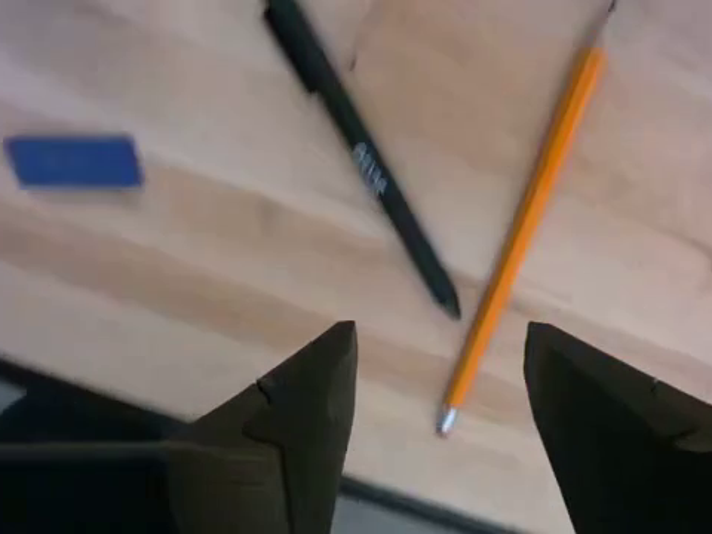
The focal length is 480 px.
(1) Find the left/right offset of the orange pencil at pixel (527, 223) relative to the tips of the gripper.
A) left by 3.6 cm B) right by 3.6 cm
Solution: B
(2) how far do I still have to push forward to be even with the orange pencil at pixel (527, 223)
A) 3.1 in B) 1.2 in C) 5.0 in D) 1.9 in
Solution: A
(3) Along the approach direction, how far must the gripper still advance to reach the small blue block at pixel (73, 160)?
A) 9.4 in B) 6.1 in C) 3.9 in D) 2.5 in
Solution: C
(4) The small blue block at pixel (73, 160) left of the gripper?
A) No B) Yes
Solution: B
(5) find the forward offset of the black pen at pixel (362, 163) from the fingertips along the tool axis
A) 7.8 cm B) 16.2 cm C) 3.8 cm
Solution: A
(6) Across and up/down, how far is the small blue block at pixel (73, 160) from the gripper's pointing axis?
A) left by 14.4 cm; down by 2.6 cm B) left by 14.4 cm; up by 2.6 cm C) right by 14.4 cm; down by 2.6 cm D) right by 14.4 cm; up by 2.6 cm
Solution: B
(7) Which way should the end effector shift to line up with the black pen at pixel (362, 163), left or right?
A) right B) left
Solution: B
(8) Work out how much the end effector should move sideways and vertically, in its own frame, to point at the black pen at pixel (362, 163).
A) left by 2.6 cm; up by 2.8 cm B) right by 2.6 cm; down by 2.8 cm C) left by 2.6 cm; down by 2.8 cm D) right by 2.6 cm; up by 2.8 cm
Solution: A
